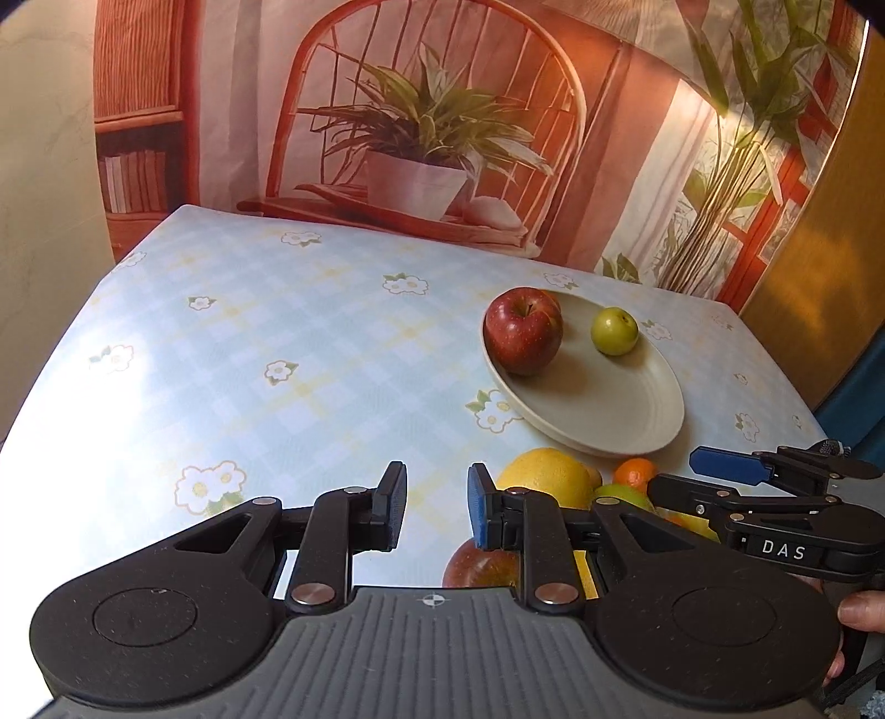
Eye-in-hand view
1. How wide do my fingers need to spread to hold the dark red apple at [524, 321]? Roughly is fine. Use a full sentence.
Width-wise, the dark red apple at [524, 321] comes in at 61 mm.
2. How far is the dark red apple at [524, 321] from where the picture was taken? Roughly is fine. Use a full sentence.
The distance from the camera to the dark red apple at [524, 321] comes out to 301 mm.
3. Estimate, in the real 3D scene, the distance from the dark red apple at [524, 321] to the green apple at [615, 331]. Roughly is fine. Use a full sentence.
The segment joining the dark red apple at [524, 321] and the green apple at [615, 331] has a length of 120 mm.
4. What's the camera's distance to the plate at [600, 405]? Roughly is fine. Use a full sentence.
Relative to the camera, the plate at [600, 405] sits at a depth of 332 mm.
